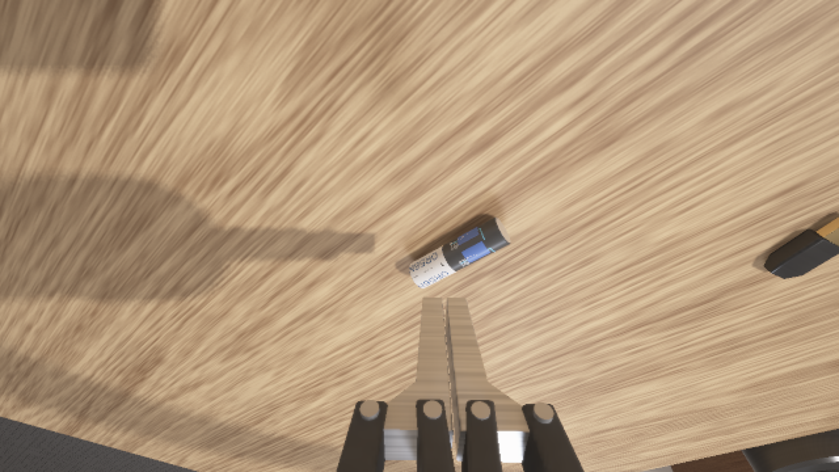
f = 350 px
**pointing line of jaws within 2 cm of the battery
Answer yes or no.**
yes

**pointing line of jaws within 2 cm of point column 496, row 164
Answer yes or no.**
no

**pointing line of jaws within 4 cm of point column 563, row 131
Answer yes or no.**
no

